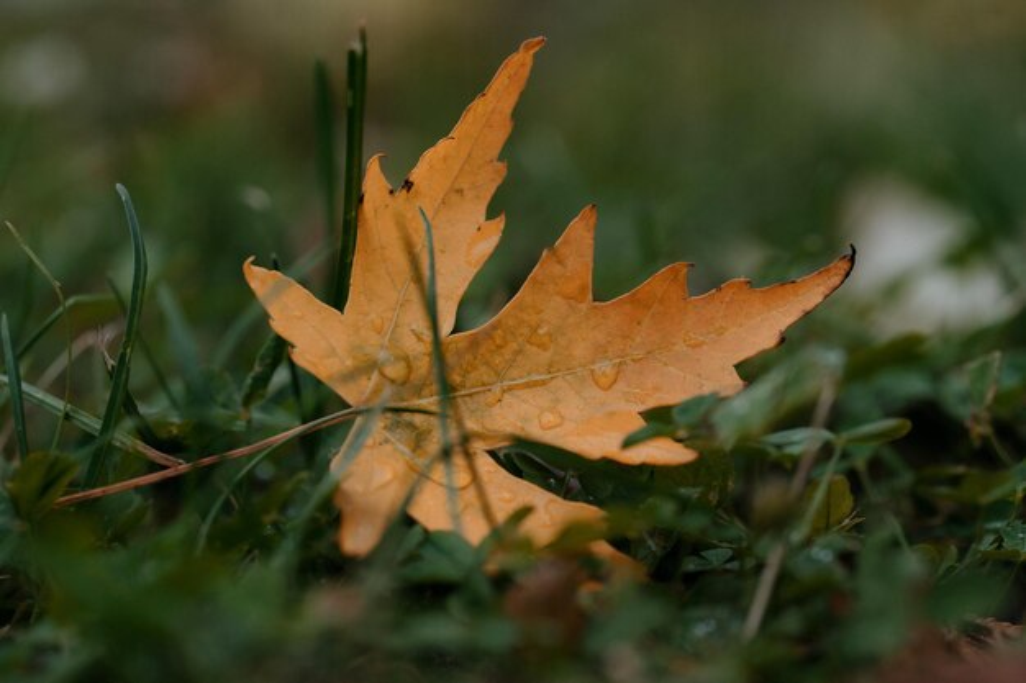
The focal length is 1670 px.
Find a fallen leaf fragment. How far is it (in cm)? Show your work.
Pixel: (510, 354)
Opposite edges: (294, 349), (844, 275)
Apparent size = √((844 - 294)² + (349 - 275)²) = 555 px
Physical size ≈ 8.3 cm
Distance = focal length · physical size / apparent size = 1670 · 8.3 / 555 = 25.0 cm
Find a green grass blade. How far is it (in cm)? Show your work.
Pixel: (441, 374)
Opposite edges: (418, 207), (458, 531)
Apparent size = √((458 - 418)² + (531 - 207)²) = 326 px
Physical size ≈ 4.5 cm
Distance = focal length · physical size / apparent size = 1670 · 4.5 / 326 = 23.1 cm
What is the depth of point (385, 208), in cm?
25.1
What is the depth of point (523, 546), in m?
0.223
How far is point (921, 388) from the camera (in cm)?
31.4
